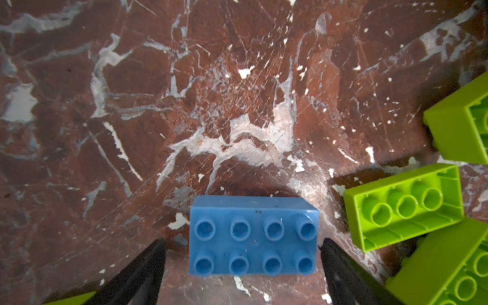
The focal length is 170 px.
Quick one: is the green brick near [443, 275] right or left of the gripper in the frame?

right

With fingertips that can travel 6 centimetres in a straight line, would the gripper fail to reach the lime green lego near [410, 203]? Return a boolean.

true

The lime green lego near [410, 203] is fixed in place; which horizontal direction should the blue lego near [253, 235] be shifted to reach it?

right

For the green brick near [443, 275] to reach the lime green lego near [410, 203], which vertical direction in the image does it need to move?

up

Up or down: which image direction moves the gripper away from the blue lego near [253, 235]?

down

